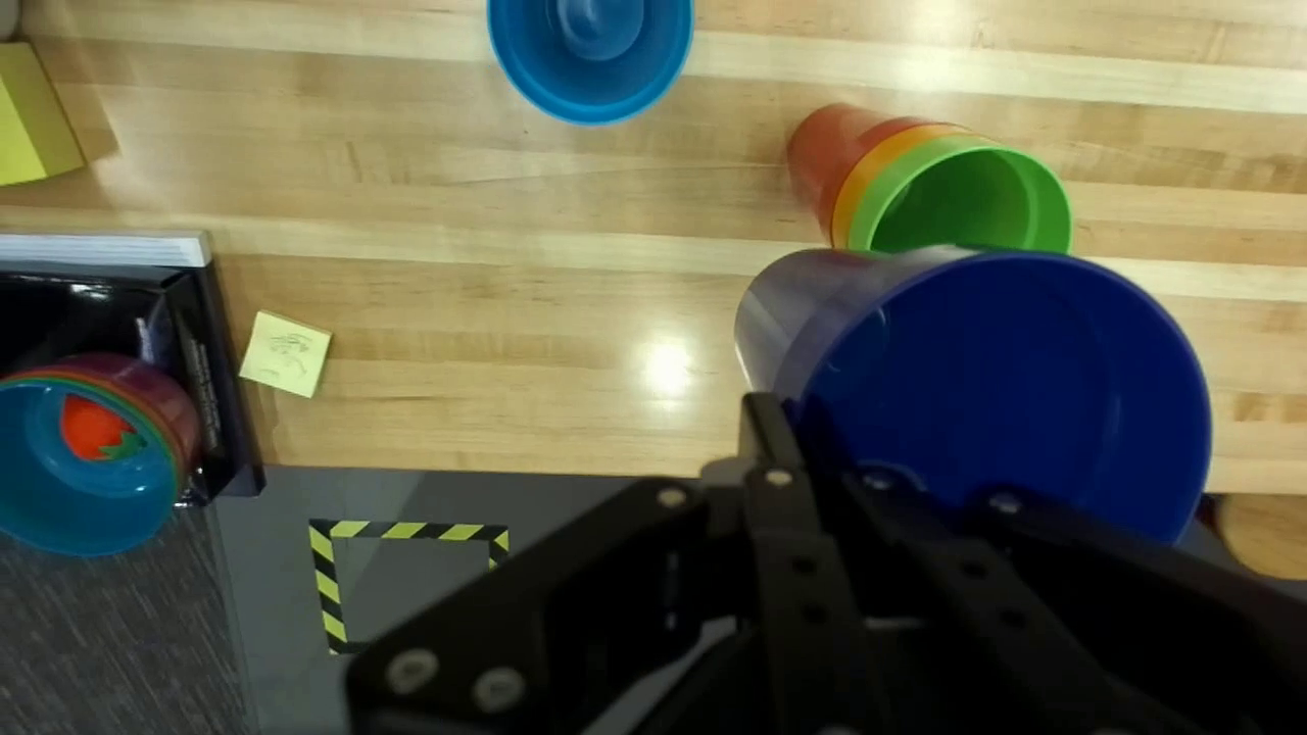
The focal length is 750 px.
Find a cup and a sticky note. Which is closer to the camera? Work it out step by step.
Cup: pixel (989, 369), depth ≈ 21.4 cm
Sticky note: pixel (287, 352), depth ≈ 53.4 cm
Comparison: 21.4 < 53.4
Closer: cup
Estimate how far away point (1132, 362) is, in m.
0.171
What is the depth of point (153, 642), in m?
1.949
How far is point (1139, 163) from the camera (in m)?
0.513
